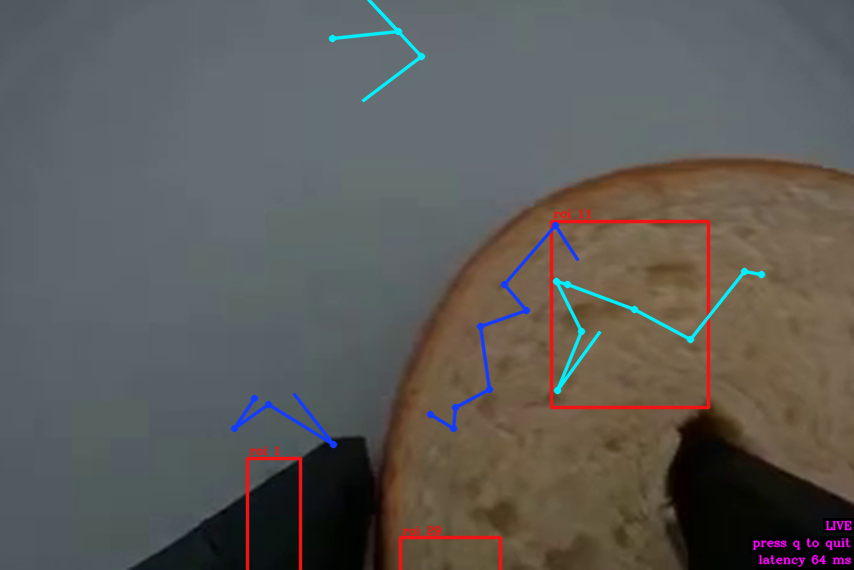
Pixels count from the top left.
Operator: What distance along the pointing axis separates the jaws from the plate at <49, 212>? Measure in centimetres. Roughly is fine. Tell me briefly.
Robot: About 1 cm, forward only.
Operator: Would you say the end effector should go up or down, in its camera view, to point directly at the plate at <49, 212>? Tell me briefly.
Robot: Nudge it up.
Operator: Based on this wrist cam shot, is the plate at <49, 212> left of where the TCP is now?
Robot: Yes.
